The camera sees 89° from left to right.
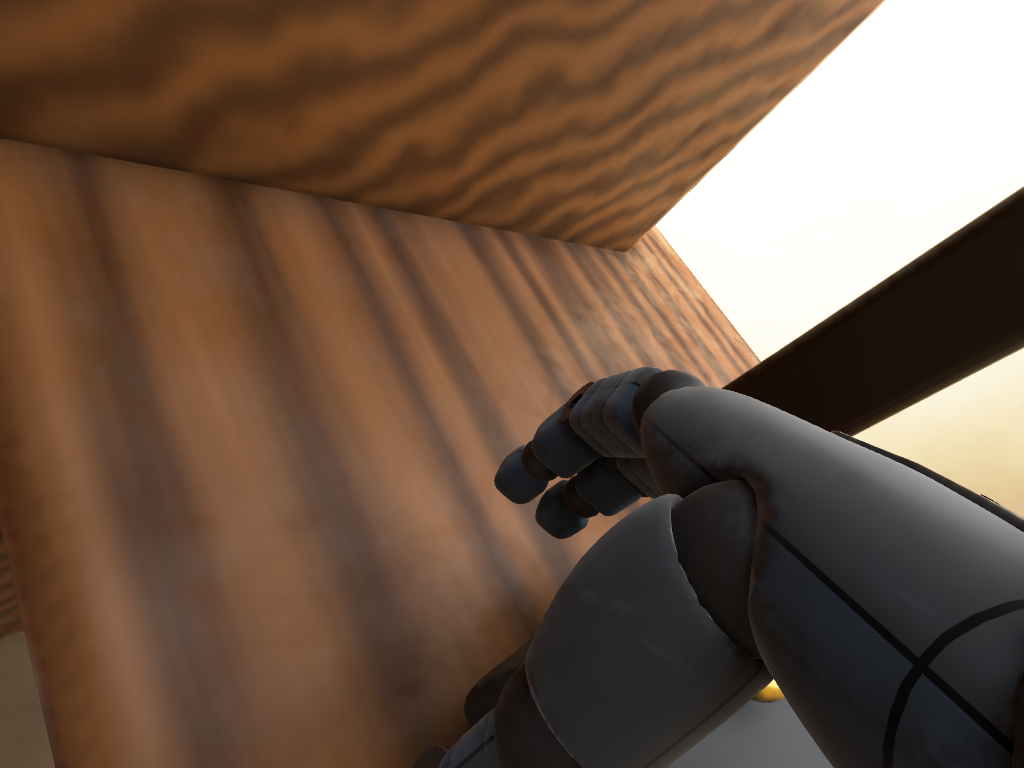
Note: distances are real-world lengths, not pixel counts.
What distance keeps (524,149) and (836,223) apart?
1.97m

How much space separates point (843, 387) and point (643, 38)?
0.790 feet

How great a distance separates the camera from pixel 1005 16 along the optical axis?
5.094 ft

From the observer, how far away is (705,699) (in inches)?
2.56

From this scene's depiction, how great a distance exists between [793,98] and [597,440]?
90.71 inches

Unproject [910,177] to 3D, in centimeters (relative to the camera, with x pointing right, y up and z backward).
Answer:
(132.1, 68.5, -173.1)

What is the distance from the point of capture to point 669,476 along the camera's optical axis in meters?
0.09

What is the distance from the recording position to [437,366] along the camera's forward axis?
0.885 ft

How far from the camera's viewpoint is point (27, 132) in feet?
0.64

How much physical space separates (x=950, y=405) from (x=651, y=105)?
1934mm

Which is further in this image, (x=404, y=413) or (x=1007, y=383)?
(x=1007, y=383)

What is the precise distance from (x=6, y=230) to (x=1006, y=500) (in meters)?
2.34

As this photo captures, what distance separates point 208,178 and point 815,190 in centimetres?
216.5

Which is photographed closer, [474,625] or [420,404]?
[474,625]

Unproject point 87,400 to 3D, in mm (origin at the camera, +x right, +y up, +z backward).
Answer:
(-130, -5, -160)

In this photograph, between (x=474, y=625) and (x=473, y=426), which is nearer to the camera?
(x=474, y=625)

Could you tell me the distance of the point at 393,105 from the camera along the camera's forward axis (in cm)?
26.6

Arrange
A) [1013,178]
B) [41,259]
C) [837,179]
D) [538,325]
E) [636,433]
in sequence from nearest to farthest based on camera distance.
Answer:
1. [636,433]
2. [41,259]
3. [538,325]
4. [1013,178]
5. [837,179]

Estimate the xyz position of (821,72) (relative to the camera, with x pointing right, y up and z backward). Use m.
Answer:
(1.100, 1.107, -1.856)

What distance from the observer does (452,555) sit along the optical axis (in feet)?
0.69

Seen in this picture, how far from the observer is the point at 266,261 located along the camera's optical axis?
239 mm

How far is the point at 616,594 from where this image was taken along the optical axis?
7.0 centimetres

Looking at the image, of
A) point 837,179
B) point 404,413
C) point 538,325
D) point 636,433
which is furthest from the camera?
point 837,179
